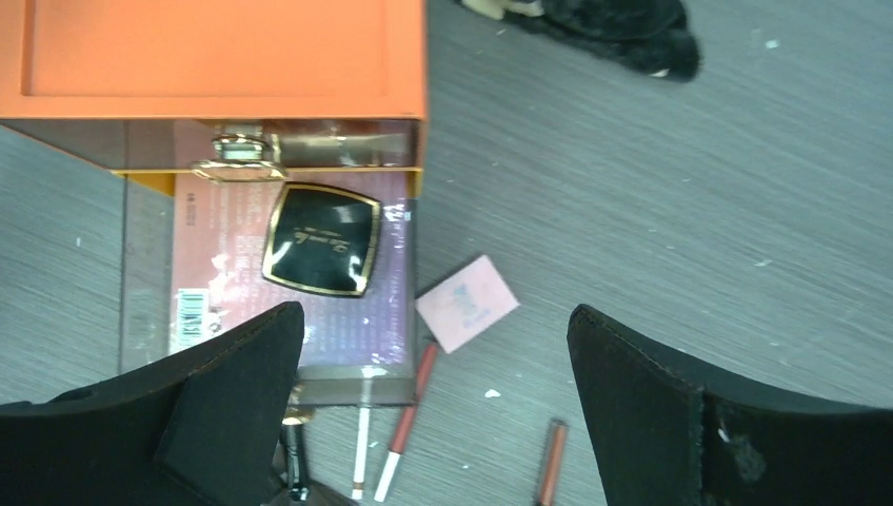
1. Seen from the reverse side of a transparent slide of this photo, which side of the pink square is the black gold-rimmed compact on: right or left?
right
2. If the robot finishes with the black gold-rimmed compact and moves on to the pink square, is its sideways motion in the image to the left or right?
right
